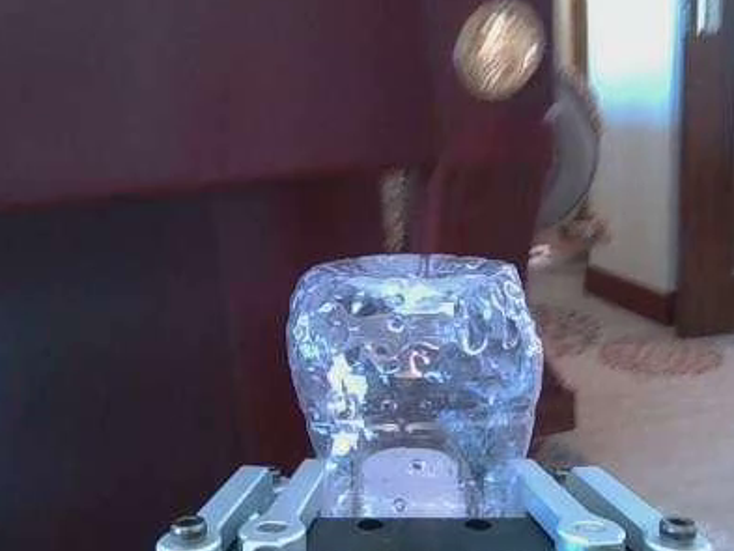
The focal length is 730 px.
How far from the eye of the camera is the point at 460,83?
36.5 centimetres

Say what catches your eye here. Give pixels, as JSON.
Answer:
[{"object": "clear dimpled plastic bottle", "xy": [411, 376]}]

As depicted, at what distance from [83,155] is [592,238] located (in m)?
1.157

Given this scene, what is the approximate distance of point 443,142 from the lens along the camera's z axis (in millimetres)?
371

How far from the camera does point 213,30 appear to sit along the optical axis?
0.331m

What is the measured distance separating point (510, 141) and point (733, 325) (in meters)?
1.755

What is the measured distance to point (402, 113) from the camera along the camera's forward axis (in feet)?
1.188

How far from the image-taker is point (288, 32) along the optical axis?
339 mm

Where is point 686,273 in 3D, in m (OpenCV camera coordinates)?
(0.821, -0.004, 1.870)

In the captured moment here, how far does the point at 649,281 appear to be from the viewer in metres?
2.040

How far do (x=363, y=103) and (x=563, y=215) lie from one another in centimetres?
93.6

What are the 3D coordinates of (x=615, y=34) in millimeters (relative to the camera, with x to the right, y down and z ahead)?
(710, -689, 2087)

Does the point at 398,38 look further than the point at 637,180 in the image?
No

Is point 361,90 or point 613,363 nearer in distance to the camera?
point 361,90

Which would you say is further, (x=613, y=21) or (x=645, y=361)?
(x=613, y=21)

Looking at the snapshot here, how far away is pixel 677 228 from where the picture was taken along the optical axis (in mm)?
1876

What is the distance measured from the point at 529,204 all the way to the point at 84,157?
237 mm

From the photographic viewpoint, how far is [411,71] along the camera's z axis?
1.175 ft
